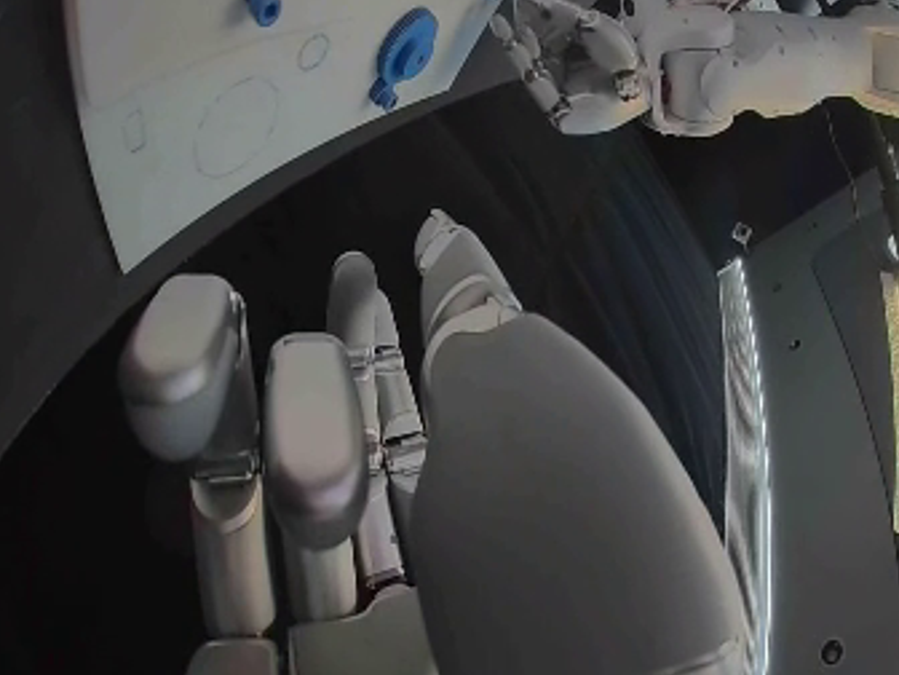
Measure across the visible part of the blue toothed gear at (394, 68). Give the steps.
Actual size ≈ 7.9 cm
Opposite edges: (373, 101), (431, 14)
Apparent size = √((431 − 373)² + (101 − 14)²) = 105 px
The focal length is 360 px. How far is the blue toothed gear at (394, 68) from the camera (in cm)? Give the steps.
Depth = focal length × actual size ÷ apparent size = 360 × 7.9 ÷ 105 = 27.1 cm
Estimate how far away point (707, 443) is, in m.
1.774
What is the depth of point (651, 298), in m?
1.612
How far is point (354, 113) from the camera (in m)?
0.289
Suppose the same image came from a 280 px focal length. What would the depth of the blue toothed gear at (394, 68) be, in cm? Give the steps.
Depth = focal length × actual size ÷ apparent size = 280 × 7.9 ÷ 105 = 21.1 cm
